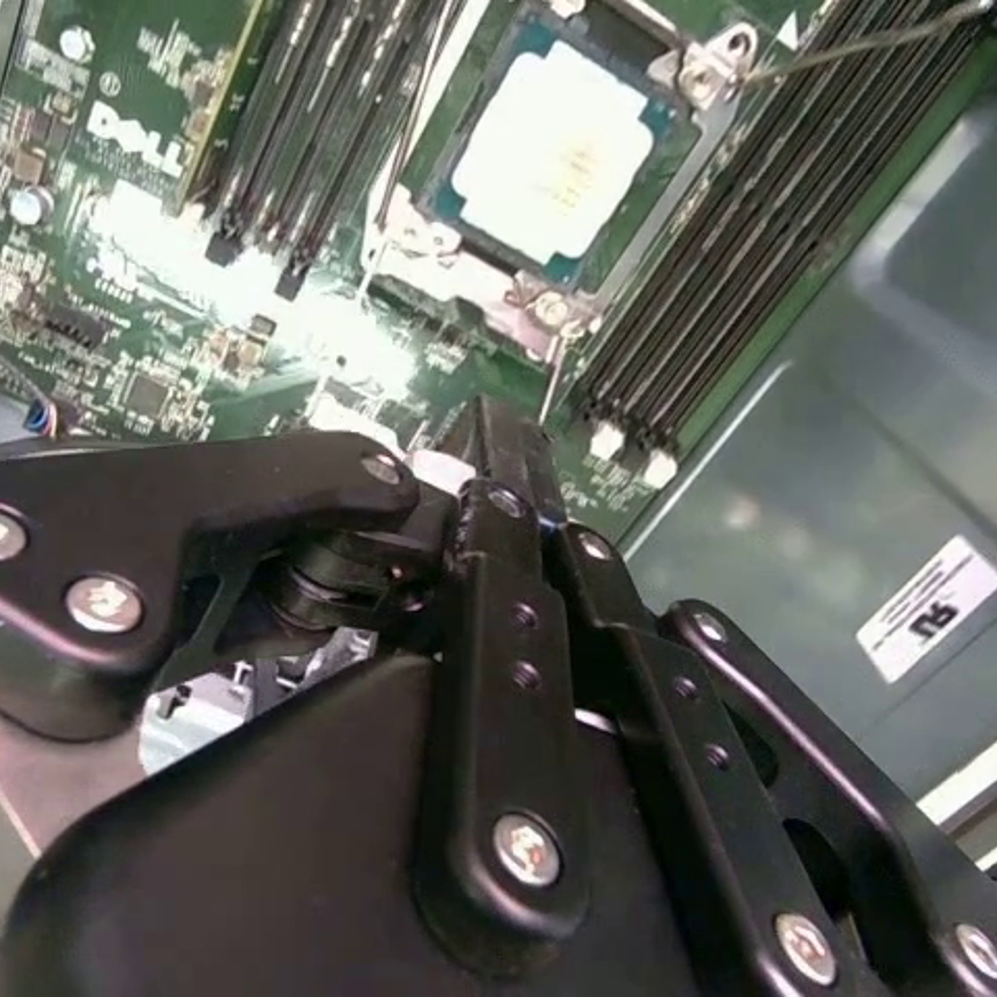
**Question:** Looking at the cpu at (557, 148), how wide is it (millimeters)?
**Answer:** 43 millimeters

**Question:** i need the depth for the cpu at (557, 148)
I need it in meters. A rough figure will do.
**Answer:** 0.22 meters

